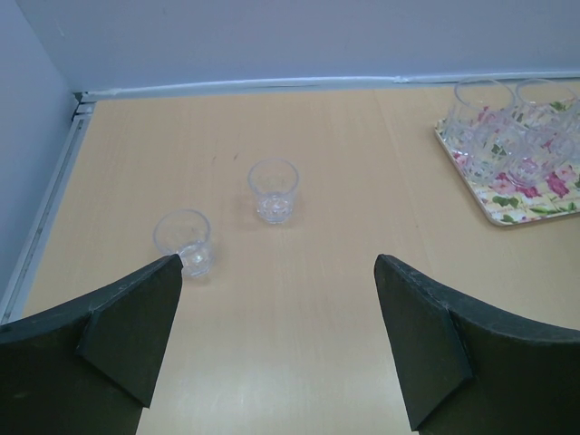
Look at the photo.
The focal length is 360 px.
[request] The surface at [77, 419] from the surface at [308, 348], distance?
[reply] The actual distance between the surface at [77, 419] and the surface at [308, 348] is close to 33.8 centimeters.
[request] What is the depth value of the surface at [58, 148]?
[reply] The surface at [58, 148] has a depth from the camera of 59.4 centimeters.
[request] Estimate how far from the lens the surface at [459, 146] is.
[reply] The surface at [459, 146] is at a depth of 55.6 centimeters.
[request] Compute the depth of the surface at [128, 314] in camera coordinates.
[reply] The surface at [128, 314] appears at a camera distance of 10.2 centimeters.
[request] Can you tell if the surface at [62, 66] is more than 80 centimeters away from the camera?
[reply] nope
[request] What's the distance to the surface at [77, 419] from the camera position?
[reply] In this image, the depth of the surface at [77, 419] is roughly 8.0 centimeters.
